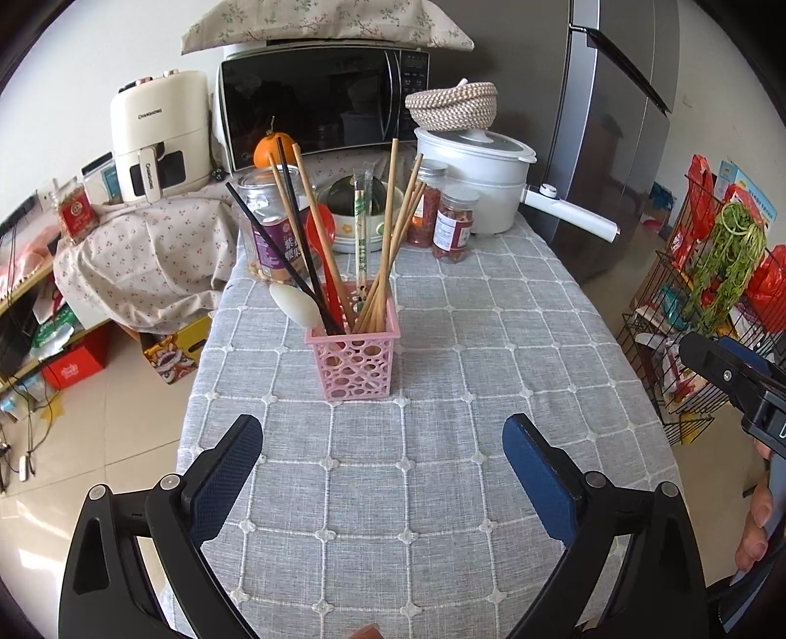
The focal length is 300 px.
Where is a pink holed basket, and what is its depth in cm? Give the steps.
Pixel: (353, 364)
Edge pixels: (317, 370), (394, 342)
Size in the image = sqrt((394 - 317)^2 + (370 - 342)^2) = 82 px
True size ≈ 7.5 cm
Depth = focal length * true size / size in the image = 300 * 7.5 / 82 = 27.4 cm
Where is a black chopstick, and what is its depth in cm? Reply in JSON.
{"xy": [331, 325], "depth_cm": 28.2}
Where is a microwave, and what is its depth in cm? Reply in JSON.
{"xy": [337, 94], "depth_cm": 47.2}
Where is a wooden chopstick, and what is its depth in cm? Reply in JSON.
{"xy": [345, 300], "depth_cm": 28.6}
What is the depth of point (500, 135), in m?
0.52
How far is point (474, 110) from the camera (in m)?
0.39
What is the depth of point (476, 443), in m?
0.28
